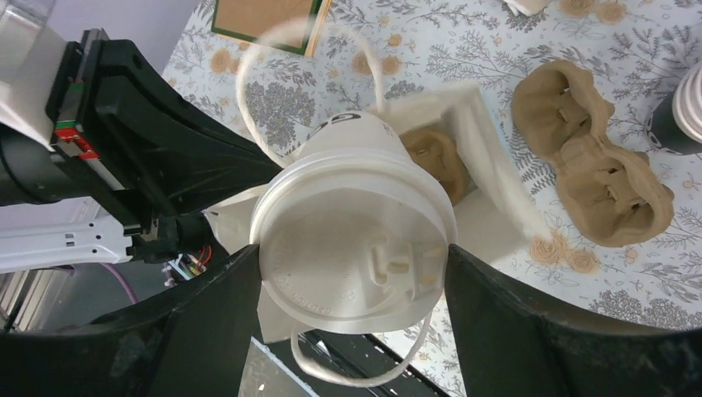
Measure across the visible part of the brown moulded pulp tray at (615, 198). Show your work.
Real size ≈ 21.5 cm
Edge pixels: (531, 73), (645, 240)
Size in pixels = √((645 − 531)² + (240 − 73)²) = 202 px
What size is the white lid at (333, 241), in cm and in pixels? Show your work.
Real size ≈ 7.9 cm
Edge pixels: (251, 241), (454, 241)
Size in pixels = 454 − 251 = 203 px
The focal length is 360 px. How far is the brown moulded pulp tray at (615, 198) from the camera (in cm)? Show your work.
Depth = focal length × real size / size in pixels = 360 × 21.5 / 202 = 38.3 cm
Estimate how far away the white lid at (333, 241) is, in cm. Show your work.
Depth = focal length × real size / size in pixels = 360 × 7.9 / 203 = 14.0 cm
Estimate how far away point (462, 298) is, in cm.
11.9
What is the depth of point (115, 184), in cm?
18.8
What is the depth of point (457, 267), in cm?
12.4
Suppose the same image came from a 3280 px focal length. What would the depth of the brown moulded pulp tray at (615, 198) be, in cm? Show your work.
Depth = focal length × real size / size in pixels = 3280 × 21.5 / 202 = 349.1 cm
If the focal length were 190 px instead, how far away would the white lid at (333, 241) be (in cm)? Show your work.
Depth = focal length × real size / size in pixels = 190 × 7.9 / 203 = 7.4 cm
